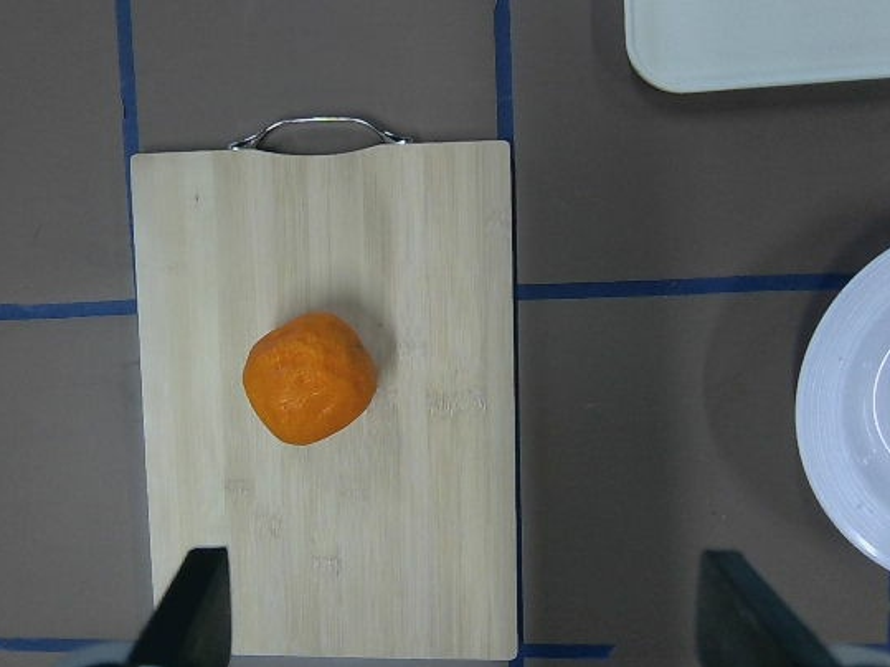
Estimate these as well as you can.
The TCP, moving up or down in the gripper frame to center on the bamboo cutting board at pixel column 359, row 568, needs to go 15 cm down.
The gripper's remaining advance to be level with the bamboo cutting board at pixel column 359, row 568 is 33 cm.
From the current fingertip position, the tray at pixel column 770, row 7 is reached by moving 21 cm to the right, 20 cm up and 32 cm forward.
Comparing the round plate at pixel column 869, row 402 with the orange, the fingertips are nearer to the orange.
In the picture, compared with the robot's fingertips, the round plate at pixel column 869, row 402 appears higher.
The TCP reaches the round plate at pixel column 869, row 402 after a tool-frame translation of 27 cm to the right, 3 cm down and 30 cm forward.
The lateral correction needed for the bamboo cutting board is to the left.
